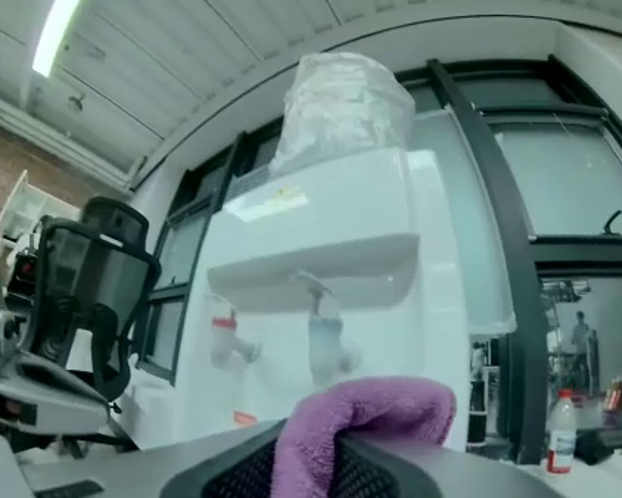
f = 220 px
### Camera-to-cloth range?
Maybe 5.7cm.

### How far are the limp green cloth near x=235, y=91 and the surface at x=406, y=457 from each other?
I'd need a view that shows the limp green cloth, and this one doesn't.

